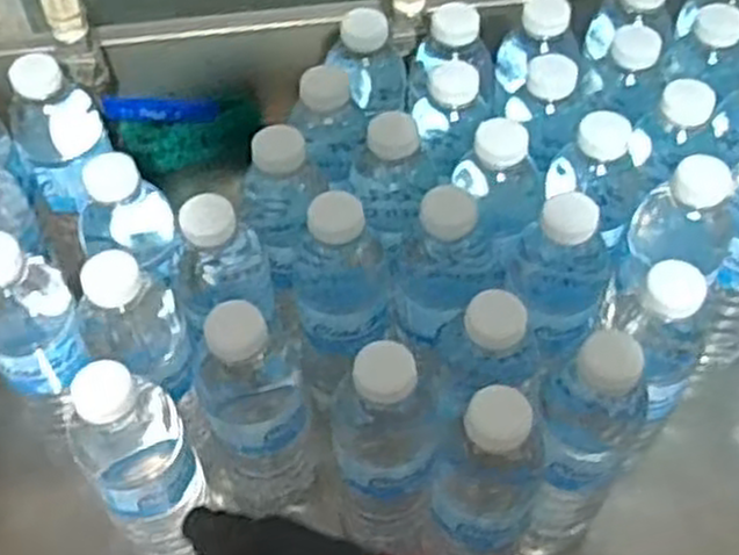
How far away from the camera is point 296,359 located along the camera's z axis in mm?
581

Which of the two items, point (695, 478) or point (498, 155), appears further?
point (695, 478)

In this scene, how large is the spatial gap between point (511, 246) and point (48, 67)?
1.038ft

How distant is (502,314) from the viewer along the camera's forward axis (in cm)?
47.1

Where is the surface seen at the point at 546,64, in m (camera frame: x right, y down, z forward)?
(0.113, -0.135, 0.586)

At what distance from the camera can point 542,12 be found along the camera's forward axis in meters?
0.619

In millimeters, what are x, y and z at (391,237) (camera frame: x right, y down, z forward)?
(13, -24, 560)

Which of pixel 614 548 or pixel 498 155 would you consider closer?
pixel 498 155

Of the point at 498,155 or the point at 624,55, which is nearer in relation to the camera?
the point at 498,155

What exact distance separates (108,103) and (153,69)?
0.142 metres

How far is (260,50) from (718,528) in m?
0.530

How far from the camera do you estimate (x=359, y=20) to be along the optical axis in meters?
0.610

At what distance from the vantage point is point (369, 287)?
0.560 meters

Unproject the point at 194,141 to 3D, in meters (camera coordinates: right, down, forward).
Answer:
(-0.150, -0.116, 0.785)

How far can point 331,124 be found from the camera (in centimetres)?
59.8

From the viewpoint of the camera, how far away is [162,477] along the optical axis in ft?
1.666

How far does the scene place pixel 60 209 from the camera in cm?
64.3

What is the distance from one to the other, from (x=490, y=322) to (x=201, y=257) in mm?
191

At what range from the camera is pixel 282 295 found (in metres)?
0.571

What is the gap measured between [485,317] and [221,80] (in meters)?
0.434

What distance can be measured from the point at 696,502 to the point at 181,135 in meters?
0.501

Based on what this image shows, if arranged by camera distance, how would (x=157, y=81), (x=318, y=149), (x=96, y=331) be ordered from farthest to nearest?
(x=157, y=81) > (x=318, y=149) > (x=96, y=331)

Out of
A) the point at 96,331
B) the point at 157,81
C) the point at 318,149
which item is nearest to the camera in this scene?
the point at 96,331
